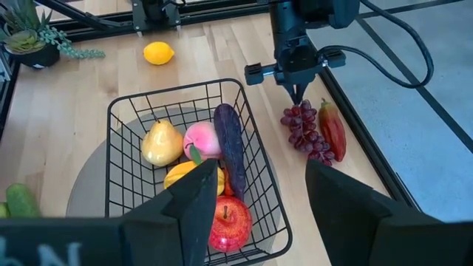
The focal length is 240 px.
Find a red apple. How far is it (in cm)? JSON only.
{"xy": [230, 231], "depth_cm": 33.5}
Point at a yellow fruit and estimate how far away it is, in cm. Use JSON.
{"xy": [158, 52], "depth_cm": 58.7}
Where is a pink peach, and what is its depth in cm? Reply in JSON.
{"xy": [201, 135], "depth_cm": 41.9}
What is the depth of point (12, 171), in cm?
44.8
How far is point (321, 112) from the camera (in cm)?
50.7
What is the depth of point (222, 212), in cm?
35.0
